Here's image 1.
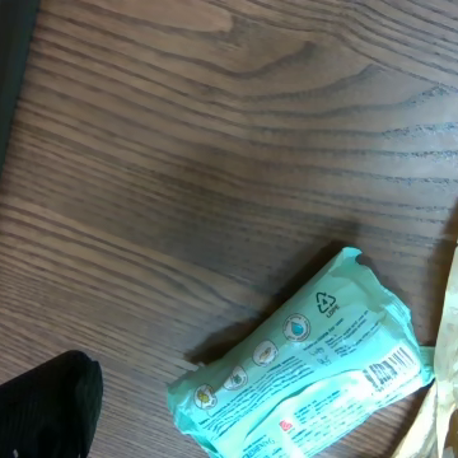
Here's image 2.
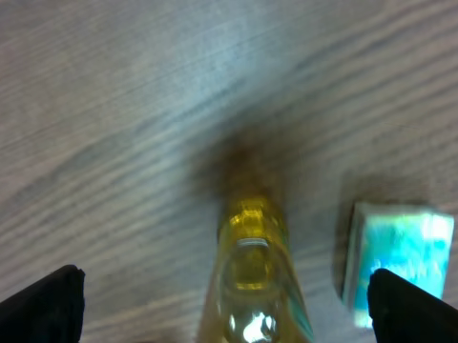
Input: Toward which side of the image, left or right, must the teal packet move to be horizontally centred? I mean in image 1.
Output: Left
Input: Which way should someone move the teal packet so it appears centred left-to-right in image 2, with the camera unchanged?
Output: Left
